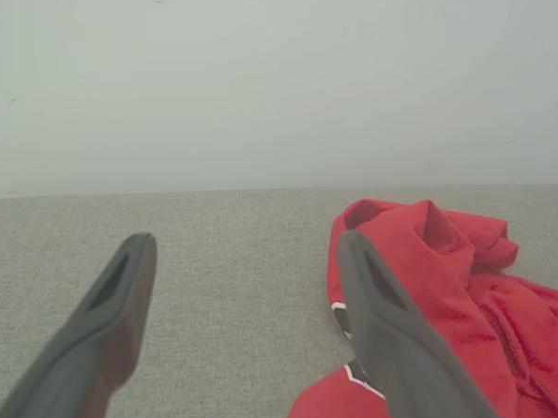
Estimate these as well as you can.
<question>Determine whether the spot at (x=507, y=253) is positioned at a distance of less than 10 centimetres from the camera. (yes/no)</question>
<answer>No</answer>
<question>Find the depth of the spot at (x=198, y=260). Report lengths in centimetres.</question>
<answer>Around 35.3 centimetres.</answer>
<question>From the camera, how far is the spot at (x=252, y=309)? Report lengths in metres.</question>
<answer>It's 0.303 metres away.</answer>
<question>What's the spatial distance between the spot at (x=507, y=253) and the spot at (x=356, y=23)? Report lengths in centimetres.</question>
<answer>approx 38.8 centimetres</answer>
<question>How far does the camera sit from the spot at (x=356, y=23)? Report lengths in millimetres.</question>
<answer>Estimated at 574 millimetres.</answer>
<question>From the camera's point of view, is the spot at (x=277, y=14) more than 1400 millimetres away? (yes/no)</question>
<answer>No</answer>
